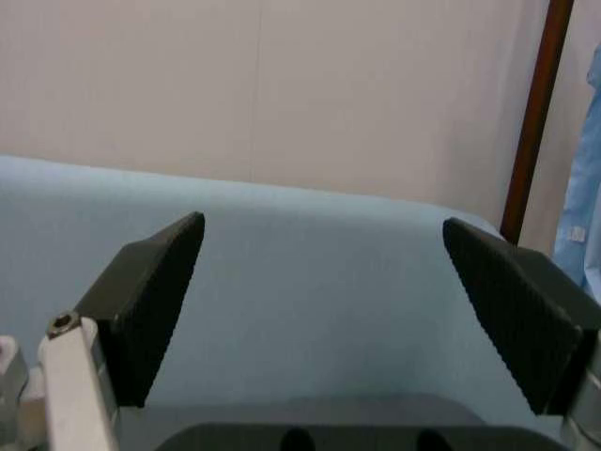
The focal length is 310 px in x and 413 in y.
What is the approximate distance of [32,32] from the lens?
0.40m

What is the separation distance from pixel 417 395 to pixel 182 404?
0.975 ft

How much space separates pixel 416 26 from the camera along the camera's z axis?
499 millimetres

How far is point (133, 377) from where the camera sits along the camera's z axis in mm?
80

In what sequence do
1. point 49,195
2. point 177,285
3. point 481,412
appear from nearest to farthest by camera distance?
point 177,285 < point 49,195 < point 481,412

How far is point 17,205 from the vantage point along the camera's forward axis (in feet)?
0.97

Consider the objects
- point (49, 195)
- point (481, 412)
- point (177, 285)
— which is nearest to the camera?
point (177, 285)

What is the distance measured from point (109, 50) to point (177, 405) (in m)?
0.37

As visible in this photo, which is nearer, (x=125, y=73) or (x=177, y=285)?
(x=177, y=285)

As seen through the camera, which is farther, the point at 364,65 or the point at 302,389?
the point at 364,65

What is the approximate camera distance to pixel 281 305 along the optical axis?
1.151 ft

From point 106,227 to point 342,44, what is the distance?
1.266 feet

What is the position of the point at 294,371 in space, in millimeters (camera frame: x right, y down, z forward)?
(-3, 130, 364)

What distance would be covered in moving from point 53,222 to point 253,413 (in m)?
0.26

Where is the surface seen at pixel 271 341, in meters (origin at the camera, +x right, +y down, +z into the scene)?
(-0.030, 0.100, 0.354)

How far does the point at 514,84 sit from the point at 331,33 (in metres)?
0.37

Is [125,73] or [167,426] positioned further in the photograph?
[125,73]

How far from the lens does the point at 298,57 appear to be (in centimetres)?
47.1

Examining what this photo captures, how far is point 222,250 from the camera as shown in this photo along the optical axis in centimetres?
33.2

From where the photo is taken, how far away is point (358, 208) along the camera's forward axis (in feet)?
1.19

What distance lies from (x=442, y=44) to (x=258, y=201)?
400mm

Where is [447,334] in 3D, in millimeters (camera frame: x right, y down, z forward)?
(198, 105, 397)

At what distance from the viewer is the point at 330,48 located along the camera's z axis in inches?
18.85
